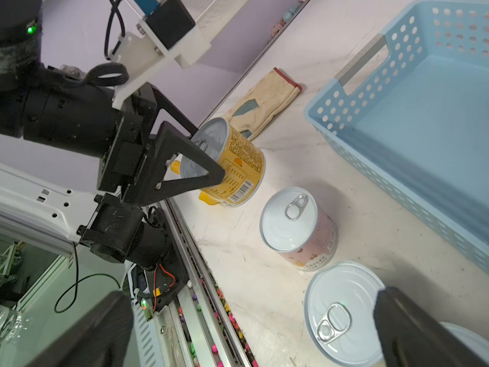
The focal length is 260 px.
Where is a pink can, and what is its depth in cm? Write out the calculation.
Location: (297, 229)
Edges: (267, 203), (334, 253)
Span in the image = √((334 - 267)² + (253 - 203)²) = 84 px
Actual span ≈ 9.5 cm
Distance = focal length × actual span / span in the image = 260 × 9.5 / 84 = 29.4 cm
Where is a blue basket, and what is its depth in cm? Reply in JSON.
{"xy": [458, 126], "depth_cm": 30.6}
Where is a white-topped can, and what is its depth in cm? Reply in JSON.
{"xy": [344, 287], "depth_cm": 23.2}
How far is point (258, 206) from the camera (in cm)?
42.2
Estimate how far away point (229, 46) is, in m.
0.740
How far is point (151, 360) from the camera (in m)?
0.377
